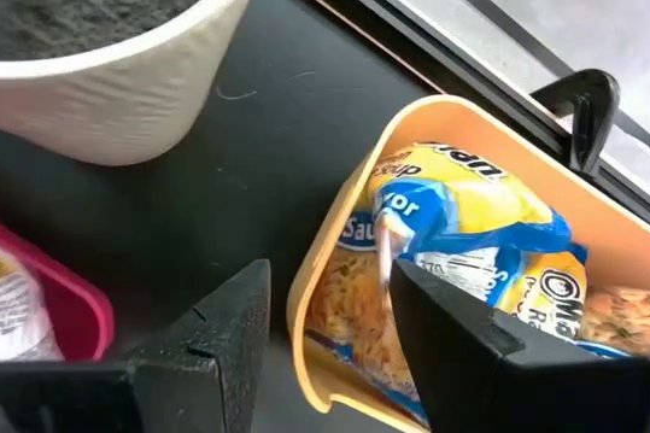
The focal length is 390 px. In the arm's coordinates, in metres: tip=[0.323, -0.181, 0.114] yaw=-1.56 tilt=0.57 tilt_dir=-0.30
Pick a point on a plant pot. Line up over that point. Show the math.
Plant pot: pixel (89, 88)
Spot straight below the gripper: (310, 280)
Gap right in the image ≈ -0.064 m
Gap up in the image ≈ 0.043 m
Image right, in the arm's axes = (cos(yaw), sin(yaw)) = (cos(-1.56), sin(-1.56)) = (0.011, -1.000)
Image up, in the arm's axes = (-sin(yaw), cos(yaw)) = (1.000, 0.011)
Move = gap right × image right + gap up × image up = -0.064 × (0.011, -1.000) + 0.043 × (1.000, 0.011) = (0.042, 0.064) m
Target = tip + move = (0.323, -0.181) + (0.042, 0.064) = (0.365, -0.117) m
Length of the move = √(0.042² + 0.064²) = 0.077 m
Lined up already (within 0.02 m)? 0.077 ≥ 0.02, so no
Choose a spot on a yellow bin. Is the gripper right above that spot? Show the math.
Yellow bin: pixel (335, 257)
Spot straight below the gripper: (310, 280)
Gap right in the image ≈ 0.012 m
Gap up in the image ≈ 0.010 m
Image right, in the arm's axes = (cos(yaw), sin(yaw)) = (cos(-1.56), sin(-1.56)) = (0.011, -1.000)
Image up, in the arm's axes = (-sin(yaw), cos(yaw)) = (1.000, 0.011)
Move = gap right × image right + gap up × image up = 0.012 × (0.011, -1.000) + 0.010 × (1.000, 0.011) = (0.010, -0.012) m
Target = tip + move = (0.323, -0.181) + (0.010, -0.012) = (0.333, -0.193) m
Length of the move = √(0.010² + (-0.012)²) = 0.016 m
Lined up (within 0.02 m)? 0.016 < 0.02, so yes
